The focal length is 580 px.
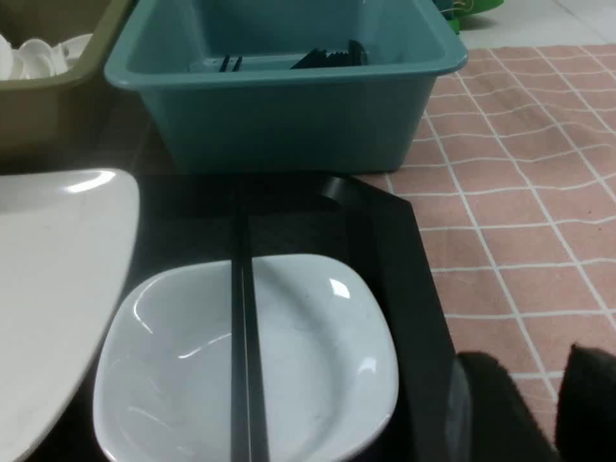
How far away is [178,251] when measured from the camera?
0.378 metres

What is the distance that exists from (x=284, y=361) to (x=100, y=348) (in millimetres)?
92

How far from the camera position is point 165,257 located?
374mm

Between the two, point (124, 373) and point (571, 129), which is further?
point (571, 129)

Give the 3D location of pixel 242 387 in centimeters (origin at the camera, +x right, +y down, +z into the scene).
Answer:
(-3.2, 7.7, 28.7)

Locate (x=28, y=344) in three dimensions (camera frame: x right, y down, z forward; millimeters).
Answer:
(-146, 60, 308)

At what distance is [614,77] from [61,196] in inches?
20.37

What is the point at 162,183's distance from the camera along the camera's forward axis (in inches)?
16.79

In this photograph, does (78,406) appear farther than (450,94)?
No

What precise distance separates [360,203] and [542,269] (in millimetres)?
122

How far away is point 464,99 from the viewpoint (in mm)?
552

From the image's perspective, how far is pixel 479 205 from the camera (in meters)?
0.417

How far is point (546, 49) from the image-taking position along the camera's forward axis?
63.7cm

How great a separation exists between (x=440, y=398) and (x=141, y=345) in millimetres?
145

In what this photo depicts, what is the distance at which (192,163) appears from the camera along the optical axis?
0.427 m

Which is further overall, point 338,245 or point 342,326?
point 338,245

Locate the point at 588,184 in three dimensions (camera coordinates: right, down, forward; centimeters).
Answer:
(20.8, -3.4, 43.1)

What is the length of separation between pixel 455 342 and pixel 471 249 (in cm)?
8.3

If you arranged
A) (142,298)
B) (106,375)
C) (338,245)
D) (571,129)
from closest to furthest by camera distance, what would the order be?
1. (106,375)
2. (142,298)
3. (338,245)
4. (571,129)

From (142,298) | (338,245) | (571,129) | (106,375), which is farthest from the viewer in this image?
(571,129)

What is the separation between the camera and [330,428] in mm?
260

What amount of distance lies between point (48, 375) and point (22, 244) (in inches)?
4.89

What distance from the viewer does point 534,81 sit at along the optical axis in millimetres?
576
